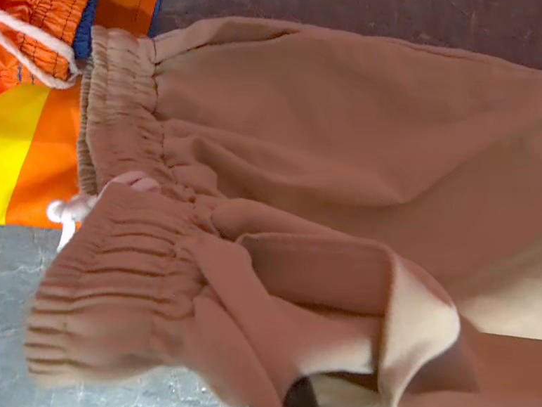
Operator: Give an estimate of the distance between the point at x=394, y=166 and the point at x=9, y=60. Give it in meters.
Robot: 0.280 m.
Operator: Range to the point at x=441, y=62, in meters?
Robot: 0.385 m.
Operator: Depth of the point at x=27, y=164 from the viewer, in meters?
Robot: 0.296 m.
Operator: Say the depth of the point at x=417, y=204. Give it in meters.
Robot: 0.395 m.
